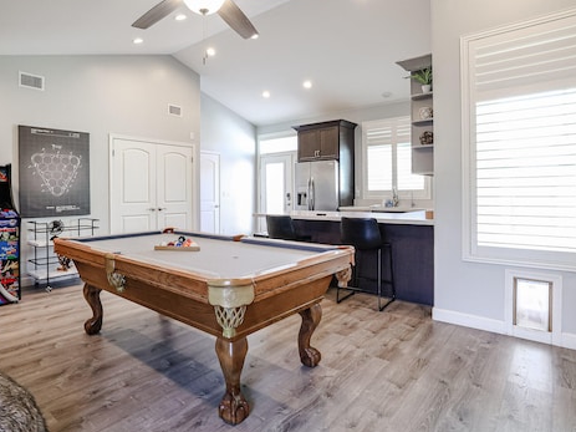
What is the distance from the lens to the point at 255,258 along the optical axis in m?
2.24

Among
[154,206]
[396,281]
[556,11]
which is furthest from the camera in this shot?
[154,206]

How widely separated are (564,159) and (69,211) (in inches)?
212

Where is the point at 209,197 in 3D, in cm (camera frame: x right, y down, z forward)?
(-171, -41, 779)

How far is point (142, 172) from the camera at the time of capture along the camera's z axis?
18.5ft

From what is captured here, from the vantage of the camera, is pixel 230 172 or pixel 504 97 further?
pixel 230 172

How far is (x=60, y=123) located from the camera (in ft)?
15.2

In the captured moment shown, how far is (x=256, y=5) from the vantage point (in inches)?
178

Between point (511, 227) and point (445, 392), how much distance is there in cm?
151

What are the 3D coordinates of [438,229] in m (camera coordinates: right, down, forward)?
(1.35, 0.12, 3.37)

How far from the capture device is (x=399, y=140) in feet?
21.8

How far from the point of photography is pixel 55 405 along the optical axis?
2.01m

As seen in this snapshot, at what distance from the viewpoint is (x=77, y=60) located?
476 cm

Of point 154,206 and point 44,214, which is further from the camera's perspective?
point 154,206

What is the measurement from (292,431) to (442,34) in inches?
129

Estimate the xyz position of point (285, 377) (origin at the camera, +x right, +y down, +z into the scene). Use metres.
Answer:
(-0.02, 1.01, 2.36)

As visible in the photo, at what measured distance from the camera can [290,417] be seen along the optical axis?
6.42 feet

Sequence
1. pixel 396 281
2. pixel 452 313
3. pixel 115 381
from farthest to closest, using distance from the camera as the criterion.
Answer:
pixel 396 281
pixel 452 313
pixel 115 381

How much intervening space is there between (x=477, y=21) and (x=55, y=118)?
489 centimetres

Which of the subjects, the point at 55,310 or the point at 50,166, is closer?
the point at 55,310

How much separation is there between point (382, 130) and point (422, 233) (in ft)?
11.6

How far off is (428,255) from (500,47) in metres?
1.97

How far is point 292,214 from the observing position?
467cm
